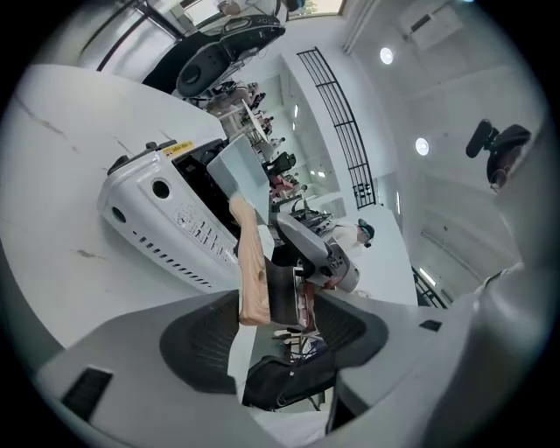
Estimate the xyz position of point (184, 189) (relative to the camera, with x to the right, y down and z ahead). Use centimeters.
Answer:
(-13.7, -4.9, 16.2)

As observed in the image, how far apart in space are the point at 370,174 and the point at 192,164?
5342 millimetres

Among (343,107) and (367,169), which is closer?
(343,107)

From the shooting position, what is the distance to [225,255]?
0.671 ft

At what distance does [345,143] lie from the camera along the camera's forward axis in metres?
3.707

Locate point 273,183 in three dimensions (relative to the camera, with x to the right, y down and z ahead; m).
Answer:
(-0.157, -0.983, 3.120)

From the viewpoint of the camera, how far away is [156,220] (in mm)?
115

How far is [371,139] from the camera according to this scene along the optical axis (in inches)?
135.99

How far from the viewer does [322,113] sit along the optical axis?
337.5cm

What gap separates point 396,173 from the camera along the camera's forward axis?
3.711 metres

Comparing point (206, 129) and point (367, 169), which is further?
point (367, 169)

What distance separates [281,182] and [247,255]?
3200mm

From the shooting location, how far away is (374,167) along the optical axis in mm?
3913

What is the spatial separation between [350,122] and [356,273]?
512.5cm

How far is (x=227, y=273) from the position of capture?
19.8 centimetres

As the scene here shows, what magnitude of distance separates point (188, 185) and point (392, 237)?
3.876 metres

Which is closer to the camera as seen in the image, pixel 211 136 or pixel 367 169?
pixel 211 136

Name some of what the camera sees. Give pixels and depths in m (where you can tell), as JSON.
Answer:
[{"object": "stove", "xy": [167, 220], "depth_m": 0.128}, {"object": "pan", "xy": [237, 171]}]
